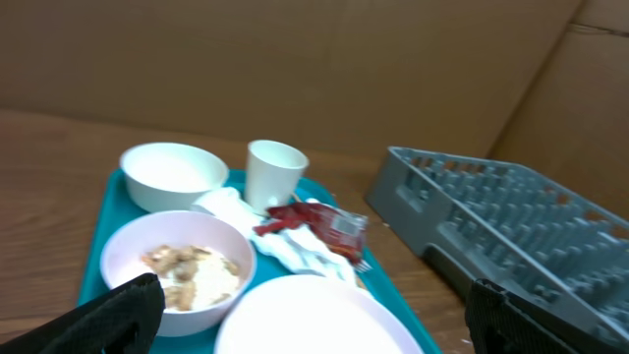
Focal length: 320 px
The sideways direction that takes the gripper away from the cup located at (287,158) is right.
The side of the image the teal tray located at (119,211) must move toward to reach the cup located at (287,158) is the right.
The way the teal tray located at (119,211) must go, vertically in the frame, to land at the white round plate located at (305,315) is down.
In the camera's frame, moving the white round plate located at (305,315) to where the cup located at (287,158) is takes 2.8 centimeters left, 16.0 centimeters up and 13.1 centimeters forward.
